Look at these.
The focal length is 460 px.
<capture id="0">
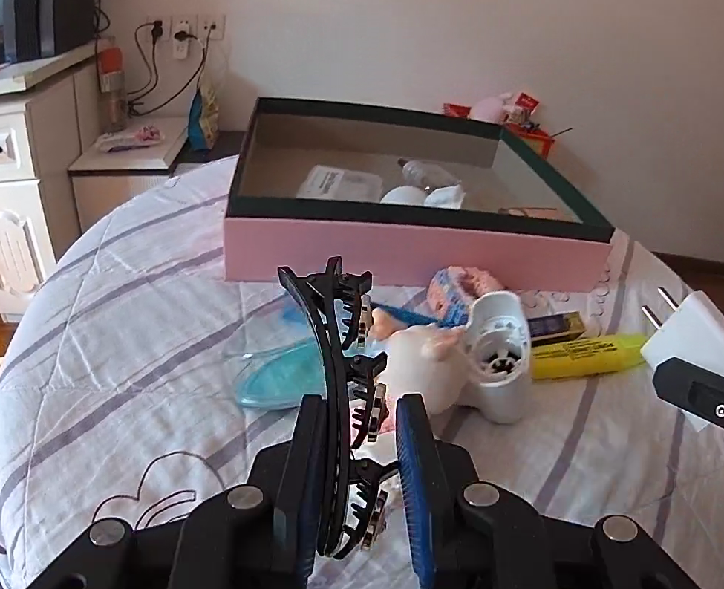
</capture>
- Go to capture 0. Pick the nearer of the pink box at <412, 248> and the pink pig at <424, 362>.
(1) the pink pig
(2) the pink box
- 1
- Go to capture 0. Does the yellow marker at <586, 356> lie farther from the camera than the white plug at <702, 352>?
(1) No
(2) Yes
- 2
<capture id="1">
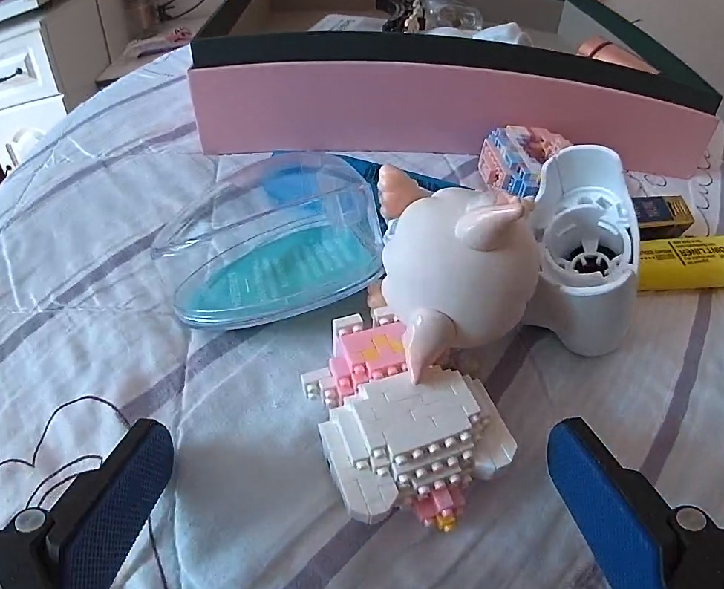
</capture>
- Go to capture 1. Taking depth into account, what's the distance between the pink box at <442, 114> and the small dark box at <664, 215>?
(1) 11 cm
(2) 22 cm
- 1
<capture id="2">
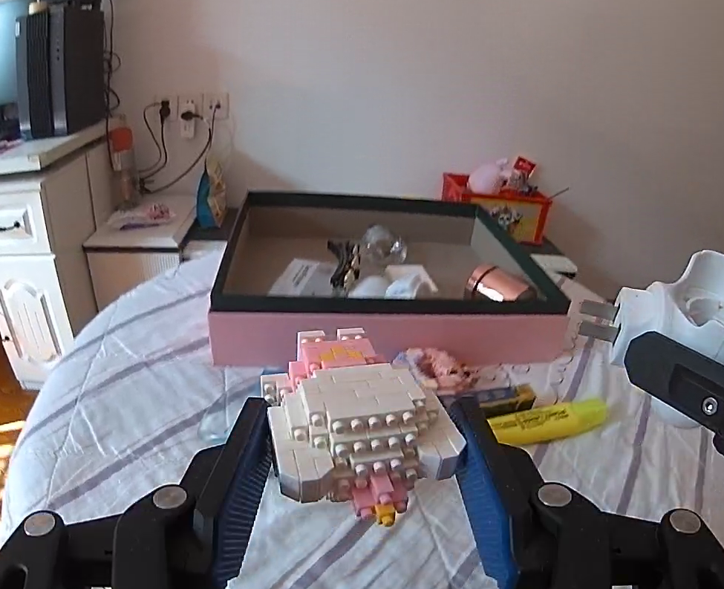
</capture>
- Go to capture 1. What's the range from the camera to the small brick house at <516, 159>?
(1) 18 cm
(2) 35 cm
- 1
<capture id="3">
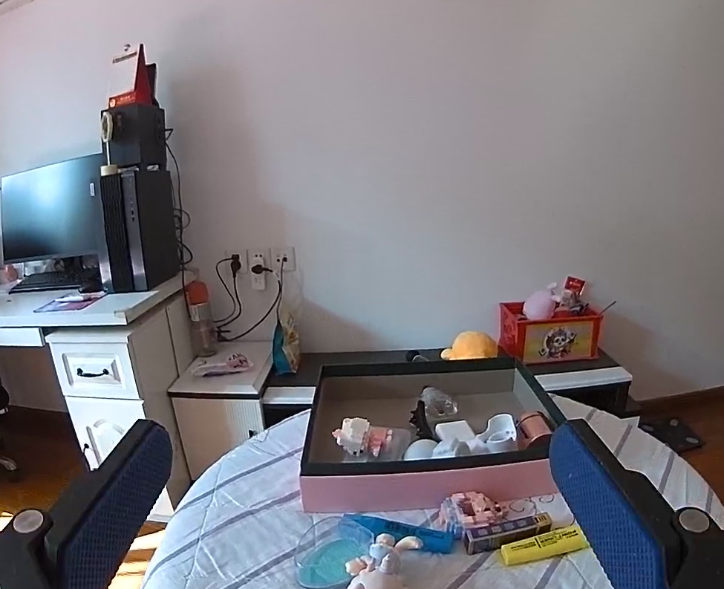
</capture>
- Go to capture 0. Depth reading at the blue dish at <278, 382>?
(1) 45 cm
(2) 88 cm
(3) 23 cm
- 3
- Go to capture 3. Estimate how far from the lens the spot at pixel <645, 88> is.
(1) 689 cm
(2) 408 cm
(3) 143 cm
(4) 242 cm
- 3
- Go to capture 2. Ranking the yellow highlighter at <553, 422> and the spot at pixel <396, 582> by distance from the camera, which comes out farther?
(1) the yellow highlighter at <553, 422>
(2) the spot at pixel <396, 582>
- 1
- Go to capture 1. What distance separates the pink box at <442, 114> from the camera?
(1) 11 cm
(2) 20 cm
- 2
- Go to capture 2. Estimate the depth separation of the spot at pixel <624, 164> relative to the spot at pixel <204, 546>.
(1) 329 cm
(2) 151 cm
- 2
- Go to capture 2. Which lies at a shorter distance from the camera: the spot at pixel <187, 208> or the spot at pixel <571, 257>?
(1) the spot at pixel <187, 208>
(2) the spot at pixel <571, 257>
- 1
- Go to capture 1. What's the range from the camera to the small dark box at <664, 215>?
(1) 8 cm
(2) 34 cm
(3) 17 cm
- 3
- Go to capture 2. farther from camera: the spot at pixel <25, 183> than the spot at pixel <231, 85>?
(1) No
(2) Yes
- 1
